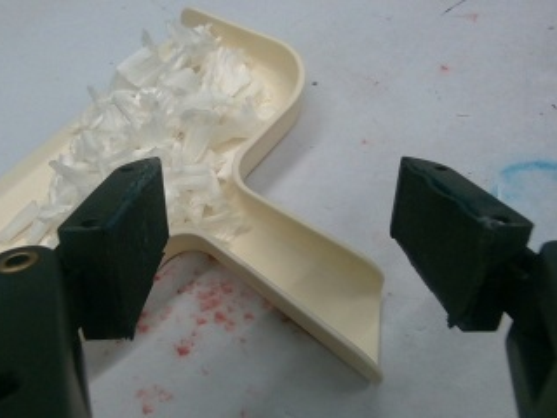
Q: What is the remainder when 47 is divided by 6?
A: The remainder is 5.
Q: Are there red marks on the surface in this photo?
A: Yes, there are red marks on the surface.
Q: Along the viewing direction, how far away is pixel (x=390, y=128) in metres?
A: Somewhere near 0.173 metres.
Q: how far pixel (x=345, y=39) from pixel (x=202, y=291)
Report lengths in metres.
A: 0.153 metres or so.
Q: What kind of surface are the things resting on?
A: A pale, stained flat surface
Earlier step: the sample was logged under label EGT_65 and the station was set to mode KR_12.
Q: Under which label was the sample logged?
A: EGT_65
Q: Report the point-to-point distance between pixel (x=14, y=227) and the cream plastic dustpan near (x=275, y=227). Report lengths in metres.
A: About 0.118 metres apart.
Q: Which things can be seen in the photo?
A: A cream scoop-like tray, white translucent pieces, dark gripper fingers
